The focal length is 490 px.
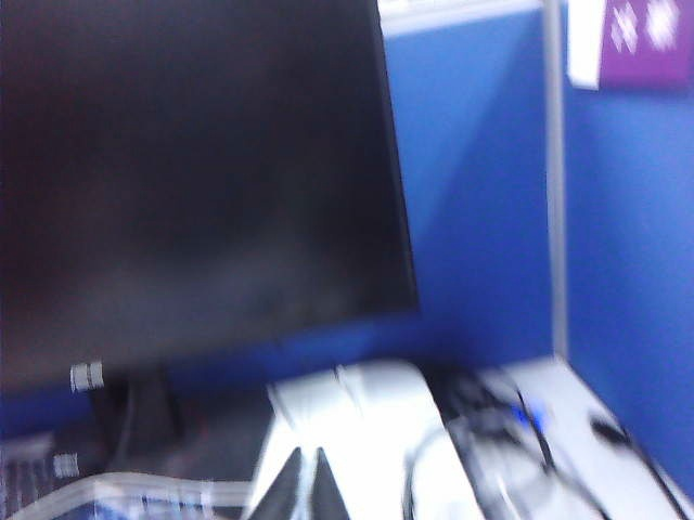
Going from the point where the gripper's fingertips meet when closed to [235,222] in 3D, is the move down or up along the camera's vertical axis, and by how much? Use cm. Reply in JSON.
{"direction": "up", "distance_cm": 6.7}

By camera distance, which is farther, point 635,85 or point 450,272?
point 450,272

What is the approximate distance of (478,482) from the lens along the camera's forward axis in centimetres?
49.6

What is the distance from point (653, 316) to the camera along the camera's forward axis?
1.439 feet

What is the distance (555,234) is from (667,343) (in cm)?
19.2

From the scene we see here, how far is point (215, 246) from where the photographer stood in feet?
1.363

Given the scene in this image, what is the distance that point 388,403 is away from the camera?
1.839 ft

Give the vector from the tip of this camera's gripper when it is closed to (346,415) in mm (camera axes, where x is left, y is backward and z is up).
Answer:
(-1, -458, -139)

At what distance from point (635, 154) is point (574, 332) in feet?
0.888

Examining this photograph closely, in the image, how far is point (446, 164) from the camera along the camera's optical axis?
1.784ft

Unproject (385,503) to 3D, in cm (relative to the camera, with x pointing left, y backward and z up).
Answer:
(-2.8, -43.6, -21.5)

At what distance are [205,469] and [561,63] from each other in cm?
54.3

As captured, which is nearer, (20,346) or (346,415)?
(20,346)

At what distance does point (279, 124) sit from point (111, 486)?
0.390 metres

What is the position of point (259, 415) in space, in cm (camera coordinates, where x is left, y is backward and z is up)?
(10.7, -56.7, -18.0)

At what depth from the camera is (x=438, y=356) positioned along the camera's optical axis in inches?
25.38

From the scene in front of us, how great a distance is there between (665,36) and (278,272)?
339mm

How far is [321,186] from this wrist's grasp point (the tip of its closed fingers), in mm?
326

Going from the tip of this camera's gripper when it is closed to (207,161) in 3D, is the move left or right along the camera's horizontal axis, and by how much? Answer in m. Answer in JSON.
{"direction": "left", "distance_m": 0.106}

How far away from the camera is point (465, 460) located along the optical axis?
1.681 feet

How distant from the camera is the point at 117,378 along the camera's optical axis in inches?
18.92

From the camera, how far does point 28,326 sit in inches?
16.52

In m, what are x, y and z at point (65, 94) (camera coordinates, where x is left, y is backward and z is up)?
(0.209, -0.360, 0.119)

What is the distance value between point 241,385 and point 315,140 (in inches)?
14.30

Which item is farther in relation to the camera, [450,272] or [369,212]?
[450,272]
